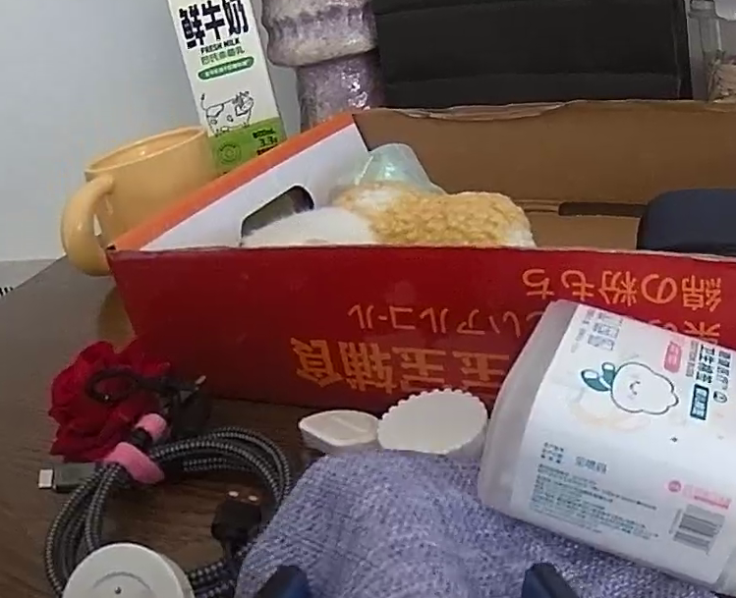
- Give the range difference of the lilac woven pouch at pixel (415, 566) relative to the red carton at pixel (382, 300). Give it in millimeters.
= -116
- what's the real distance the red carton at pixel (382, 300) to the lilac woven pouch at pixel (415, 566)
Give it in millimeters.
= 125
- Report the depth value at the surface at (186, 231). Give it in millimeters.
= 334
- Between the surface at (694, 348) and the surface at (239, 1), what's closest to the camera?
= surface at (694, 348)
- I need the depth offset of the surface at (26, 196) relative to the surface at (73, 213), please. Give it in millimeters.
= 675
